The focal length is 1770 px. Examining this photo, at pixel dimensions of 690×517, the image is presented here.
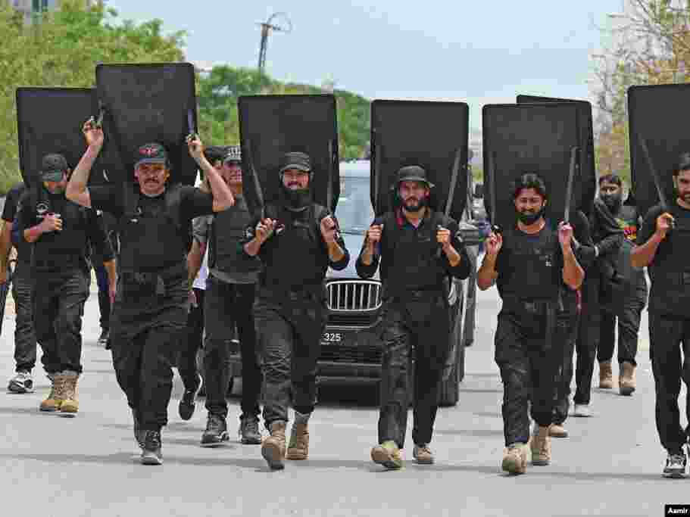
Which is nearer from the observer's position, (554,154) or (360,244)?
(554,154)

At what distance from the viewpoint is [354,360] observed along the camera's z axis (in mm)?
13828

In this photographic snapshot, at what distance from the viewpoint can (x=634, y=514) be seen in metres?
9.22

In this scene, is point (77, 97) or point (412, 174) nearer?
point (412, 174)

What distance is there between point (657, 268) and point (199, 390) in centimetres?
552

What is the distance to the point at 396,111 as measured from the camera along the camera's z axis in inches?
454

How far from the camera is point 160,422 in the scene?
1077 centimetres

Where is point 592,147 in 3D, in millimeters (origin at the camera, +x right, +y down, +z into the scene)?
(1611, -719, 11497)

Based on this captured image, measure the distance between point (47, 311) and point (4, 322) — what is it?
928 centimetres

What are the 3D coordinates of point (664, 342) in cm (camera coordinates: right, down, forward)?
(192, 50, 1060)

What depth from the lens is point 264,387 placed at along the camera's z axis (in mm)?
10941

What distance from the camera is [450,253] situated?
10.7 meters

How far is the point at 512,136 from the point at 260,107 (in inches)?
64.6

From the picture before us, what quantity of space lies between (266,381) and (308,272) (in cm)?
72

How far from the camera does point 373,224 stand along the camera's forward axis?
10.8m

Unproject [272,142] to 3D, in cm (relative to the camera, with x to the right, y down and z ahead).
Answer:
(-47, -75, 1147)

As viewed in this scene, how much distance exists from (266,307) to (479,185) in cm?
675

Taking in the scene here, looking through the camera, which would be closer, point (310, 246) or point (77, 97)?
point (310, 246)

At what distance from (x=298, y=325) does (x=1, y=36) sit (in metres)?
31.9

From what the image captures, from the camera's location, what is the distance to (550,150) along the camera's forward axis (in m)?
11.3

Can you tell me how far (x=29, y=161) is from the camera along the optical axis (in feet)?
42.9
